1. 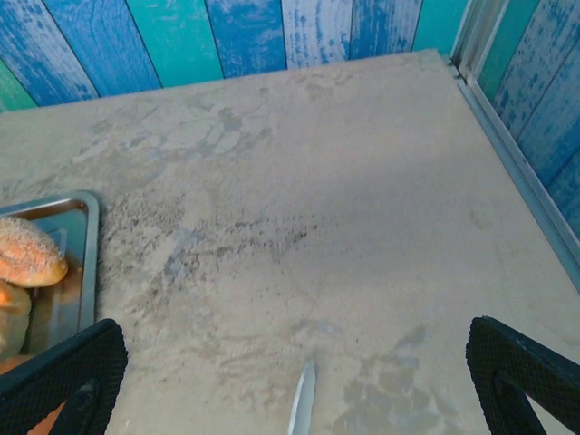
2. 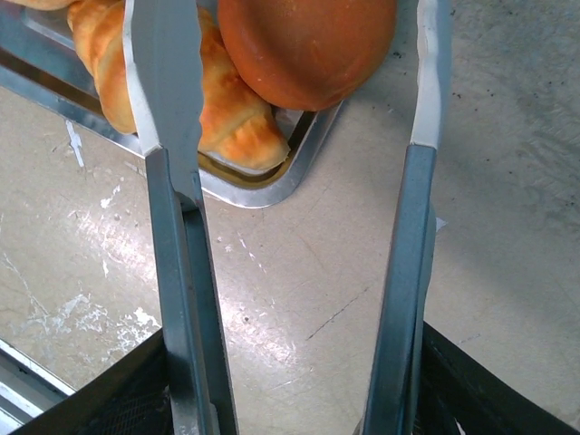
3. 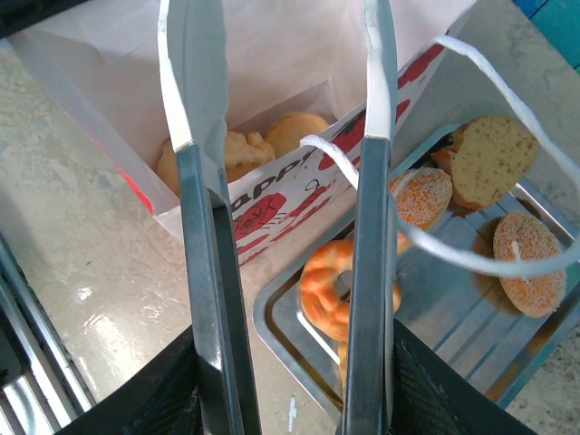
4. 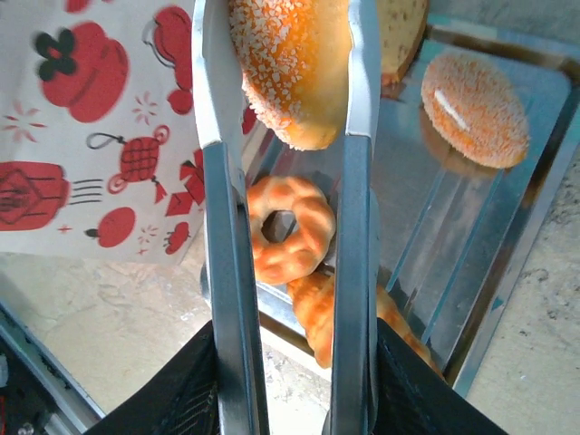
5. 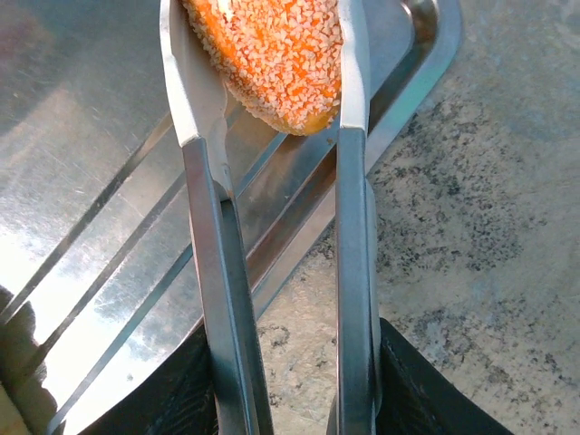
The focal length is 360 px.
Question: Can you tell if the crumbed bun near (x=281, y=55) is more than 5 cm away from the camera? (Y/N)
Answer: Y

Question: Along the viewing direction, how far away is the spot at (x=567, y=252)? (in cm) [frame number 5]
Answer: 20.5 cm

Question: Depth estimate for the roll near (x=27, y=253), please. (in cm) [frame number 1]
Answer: 33.2 cm

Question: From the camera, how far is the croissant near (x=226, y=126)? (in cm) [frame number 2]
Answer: 19.5 cm

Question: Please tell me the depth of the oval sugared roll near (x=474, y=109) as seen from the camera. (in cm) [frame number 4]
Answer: 27.4 cm

